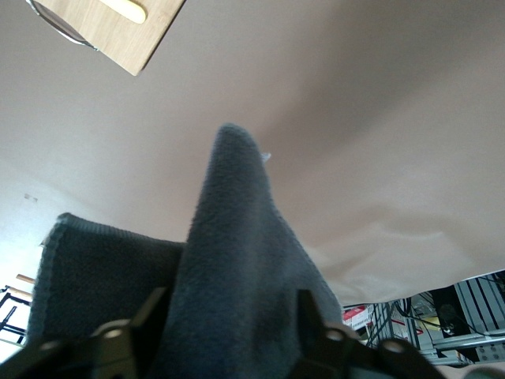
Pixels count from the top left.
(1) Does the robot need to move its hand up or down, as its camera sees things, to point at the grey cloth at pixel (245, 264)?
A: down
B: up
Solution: B
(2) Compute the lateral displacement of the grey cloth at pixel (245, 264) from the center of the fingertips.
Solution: 6 millimetres right
